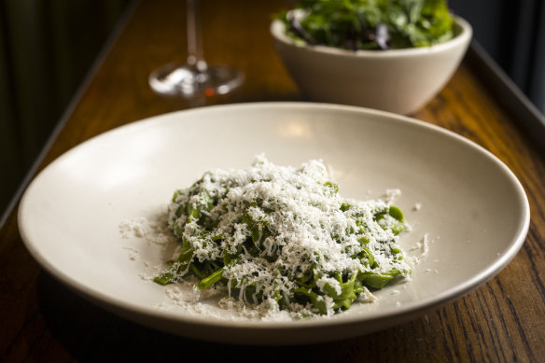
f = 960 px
Q1. I'd like to know the distance between the bowl rim @ column 378, row 54 and the white ceramic bowl @ column 373, row 72.
A1. 1.4 cm

Q2. In this photo, does the bowl rim @ column 378, row 54 lie less than 200 cm from the point the shot was taken from?
A2. yes

Q3. More than 30 cm between the camera and the white ceramic bowl @ column 373, row 72?
A3. yes

Q4. Determine whether the green pasta @ column 284, row 239 or the wine glass base @ column 195, row 80 is closer to the camera.
A4. the green pasta

